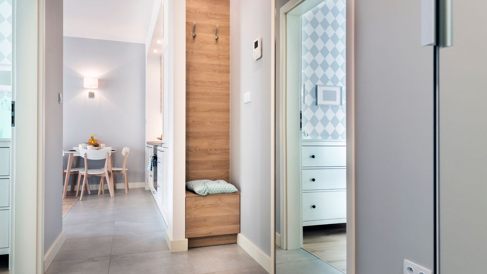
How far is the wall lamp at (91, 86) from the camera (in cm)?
575.8
